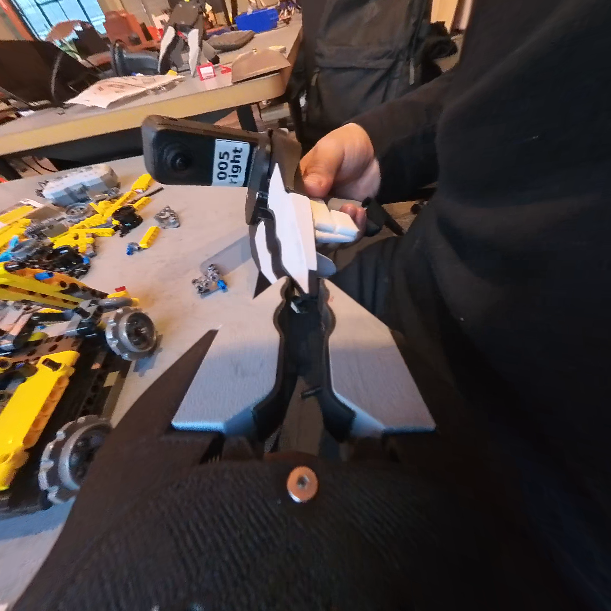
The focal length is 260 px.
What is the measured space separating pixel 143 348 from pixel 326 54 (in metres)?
0.999

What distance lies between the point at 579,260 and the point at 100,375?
0.255 meters

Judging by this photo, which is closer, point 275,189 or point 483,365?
point 483,365

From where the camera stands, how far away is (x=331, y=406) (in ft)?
0.234

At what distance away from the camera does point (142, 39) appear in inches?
112.72

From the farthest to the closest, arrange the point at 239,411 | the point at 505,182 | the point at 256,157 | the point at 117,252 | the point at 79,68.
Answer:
the point at 79,68
the point at 117,252
the point at 256,157
the point at 505,182
the point at 239,411

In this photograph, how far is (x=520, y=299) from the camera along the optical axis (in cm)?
11.3

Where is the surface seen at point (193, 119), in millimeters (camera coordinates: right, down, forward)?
(-230, -381, 525)

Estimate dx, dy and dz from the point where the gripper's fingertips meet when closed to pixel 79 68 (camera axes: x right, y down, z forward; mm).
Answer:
(-701, -719, 642)

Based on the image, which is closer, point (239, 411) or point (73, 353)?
point (239, 411)

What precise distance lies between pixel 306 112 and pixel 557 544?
1.110 meters

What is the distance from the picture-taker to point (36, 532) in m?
0.136

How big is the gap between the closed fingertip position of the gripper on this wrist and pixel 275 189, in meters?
0.069

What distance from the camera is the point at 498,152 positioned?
0.397 ft

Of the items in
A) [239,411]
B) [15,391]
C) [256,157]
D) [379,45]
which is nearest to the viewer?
[239,411]

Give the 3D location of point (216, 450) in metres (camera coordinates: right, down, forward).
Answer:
(-0.021, 0.035, 0.062)

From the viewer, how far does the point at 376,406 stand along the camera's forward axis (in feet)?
0.225

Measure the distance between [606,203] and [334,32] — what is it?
3.429ft

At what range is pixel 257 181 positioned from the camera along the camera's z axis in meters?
0.201

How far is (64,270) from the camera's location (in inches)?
11.69

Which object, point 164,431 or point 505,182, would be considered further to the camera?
point 505,182

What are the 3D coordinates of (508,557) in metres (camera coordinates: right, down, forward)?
(0.033, 0.041, 0.041)

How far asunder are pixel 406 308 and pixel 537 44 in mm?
156

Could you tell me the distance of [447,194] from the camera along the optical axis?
0.168 meters

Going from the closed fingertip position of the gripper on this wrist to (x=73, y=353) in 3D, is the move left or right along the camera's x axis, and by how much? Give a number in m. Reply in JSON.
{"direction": "left", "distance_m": 0.148}

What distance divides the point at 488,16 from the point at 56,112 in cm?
93.7

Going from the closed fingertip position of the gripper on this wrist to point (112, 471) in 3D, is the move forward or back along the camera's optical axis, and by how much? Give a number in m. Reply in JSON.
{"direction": "back", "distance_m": 0.097}
